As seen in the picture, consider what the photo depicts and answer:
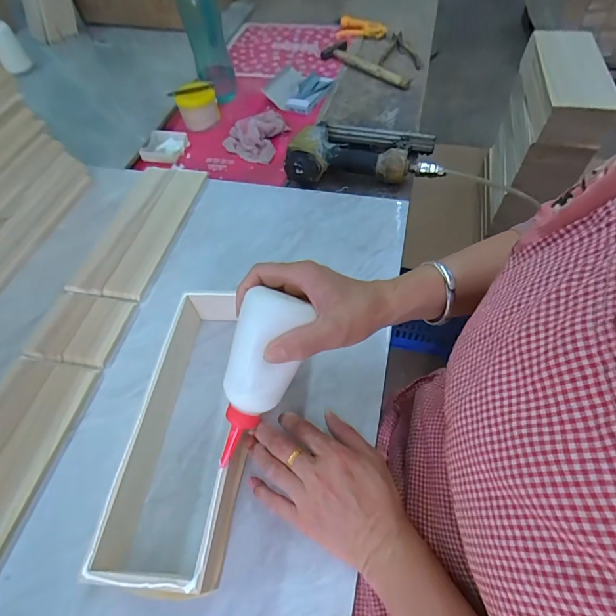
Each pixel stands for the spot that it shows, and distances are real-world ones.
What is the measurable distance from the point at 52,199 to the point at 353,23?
844 millimetres

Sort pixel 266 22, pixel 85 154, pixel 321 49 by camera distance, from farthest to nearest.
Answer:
pixel 266 22 > pixel 321 49 > pixel 85 154

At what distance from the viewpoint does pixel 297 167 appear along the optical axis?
0.599m

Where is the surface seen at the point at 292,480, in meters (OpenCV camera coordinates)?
(-0.014, 0.152, 0.326)

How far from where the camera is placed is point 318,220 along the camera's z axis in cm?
56.5

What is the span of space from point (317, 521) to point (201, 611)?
125 millimetres

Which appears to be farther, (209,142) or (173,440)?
(209,142)

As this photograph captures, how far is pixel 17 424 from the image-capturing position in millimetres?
415

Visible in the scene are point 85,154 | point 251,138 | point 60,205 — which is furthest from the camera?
point 85,154

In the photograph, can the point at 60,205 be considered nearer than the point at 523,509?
No

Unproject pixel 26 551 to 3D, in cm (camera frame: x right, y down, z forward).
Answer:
(-26.5, 22.9, 34.8)

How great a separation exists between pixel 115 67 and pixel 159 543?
3.316 ft

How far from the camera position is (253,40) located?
0.980 metres

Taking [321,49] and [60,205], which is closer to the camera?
[60,205]

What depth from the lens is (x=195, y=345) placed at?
457 millimetres

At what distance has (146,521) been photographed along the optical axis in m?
0.359

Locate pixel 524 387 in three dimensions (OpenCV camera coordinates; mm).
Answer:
(106, 39, 181)

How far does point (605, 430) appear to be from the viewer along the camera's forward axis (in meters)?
0.144

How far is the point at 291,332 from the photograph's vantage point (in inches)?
11.40

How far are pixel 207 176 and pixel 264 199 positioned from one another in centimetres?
12.0

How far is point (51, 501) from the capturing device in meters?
0.371

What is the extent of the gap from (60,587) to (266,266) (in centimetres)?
34.2

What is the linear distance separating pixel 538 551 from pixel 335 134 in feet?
2.170
